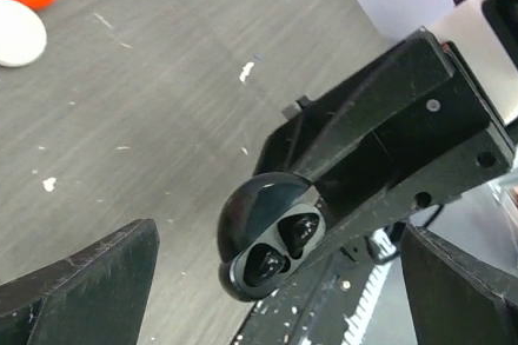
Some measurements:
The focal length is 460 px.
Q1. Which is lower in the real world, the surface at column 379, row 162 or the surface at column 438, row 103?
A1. Of the surface at column 379, row 162 and the surface at column 438, row 103, the surface at column 379, row 162 is lower.

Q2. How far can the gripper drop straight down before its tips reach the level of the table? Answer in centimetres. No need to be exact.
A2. The tool tip's height over the table is 23 centimeters.

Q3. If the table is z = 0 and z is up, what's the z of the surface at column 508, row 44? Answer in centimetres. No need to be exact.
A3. Measured up from the table, the surface at column 508, row 44 is at 28 centimeters.

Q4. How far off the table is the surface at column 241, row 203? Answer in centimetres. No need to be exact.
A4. Relative to the table, the height of the surface at column 241, row 203 is 21 centimeters.

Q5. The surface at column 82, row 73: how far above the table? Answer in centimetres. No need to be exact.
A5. The surface at column 82, row 73 is 0 centimeters above the table.

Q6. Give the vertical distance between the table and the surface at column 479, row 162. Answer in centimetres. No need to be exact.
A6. Relative to the table, the height of the surface at column 479, row 162 is 26 centimeters.

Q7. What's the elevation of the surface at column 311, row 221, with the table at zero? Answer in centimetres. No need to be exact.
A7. Relative to the table, the height of the surface at column 311, row 221 is 21 centimeters.

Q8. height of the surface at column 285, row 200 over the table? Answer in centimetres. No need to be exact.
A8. Relative to the table, the height of the surface at column 285, row 200 is 22 centimeters.

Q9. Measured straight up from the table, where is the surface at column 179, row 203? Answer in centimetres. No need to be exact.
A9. Measured up from the table, the surface at column 179, row 203 is at 0 centimeters.

